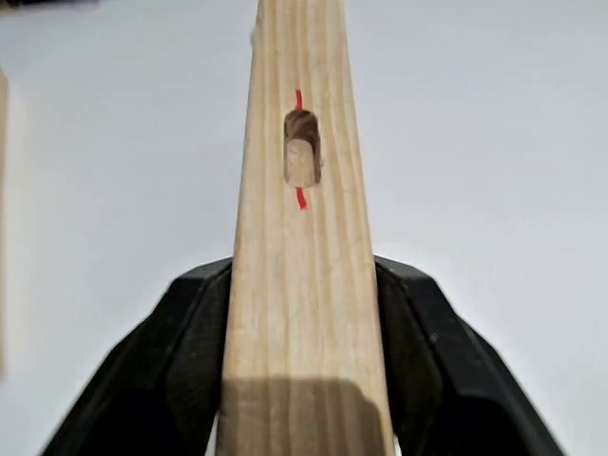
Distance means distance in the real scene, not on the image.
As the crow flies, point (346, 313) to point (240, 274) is 3.0 cm.
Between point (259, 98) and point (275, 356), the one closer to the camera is point (275, 356).
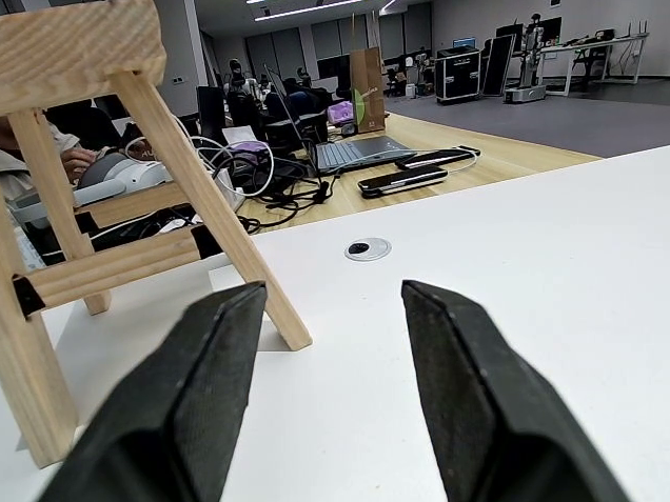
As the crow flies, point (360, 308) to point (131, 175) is 54.9 cm.
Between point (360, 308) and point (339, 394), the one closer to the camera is point (339, 394).
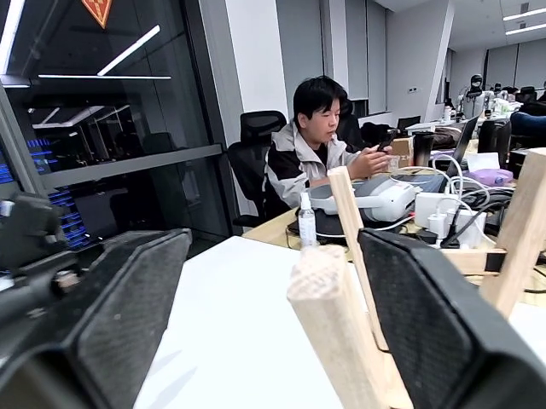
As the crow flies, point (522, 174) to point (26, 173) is 157.1 cm.
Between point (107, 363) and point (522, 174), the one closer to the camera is point (107, 363).
